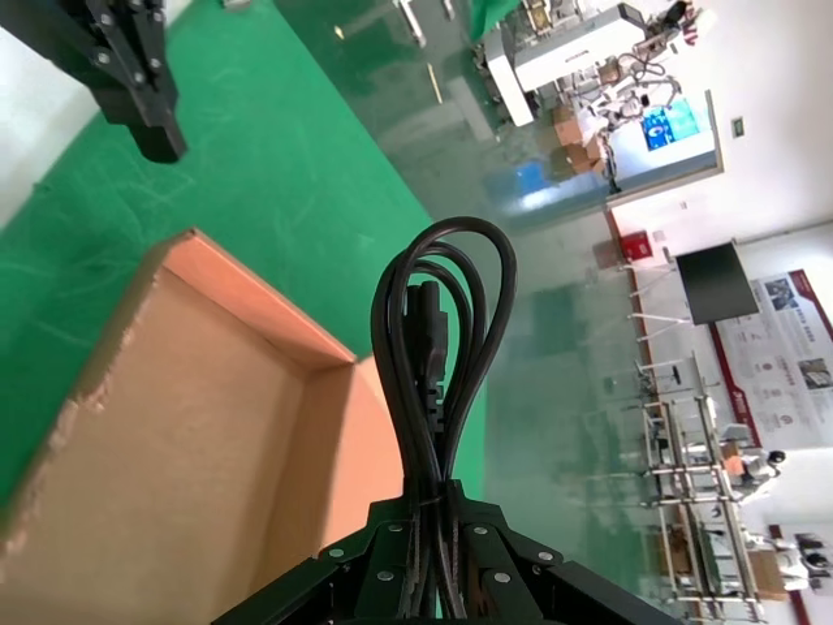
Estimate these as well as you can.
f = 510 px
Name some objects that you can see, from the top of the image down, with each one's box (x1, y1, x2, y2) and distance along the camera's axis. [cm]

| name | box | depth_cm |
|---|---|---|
| brown cardboard box | [553, 105, 582, 147] | 565.8 |
| brown cardboard box | [566, 139, 605, 173] | 589.1 |
| red box | [620, 230, 653, 262] | 671.2 |
| open cardboard box | [0, 232, 402, 625] | 36.4 |
| black monitor | [677, 243, 759, 324] | 576.1 |
| wall poster | [711, 271, 833, 451] | 518.8 |
| metal frame rack | [643, 388, 765, 622] | 415.0 |
| brown cardboard box | [657, 529, 692, 576] | 444.6 |
| brown cardboard box | [748, 551, 789, 602] | 387.3 |

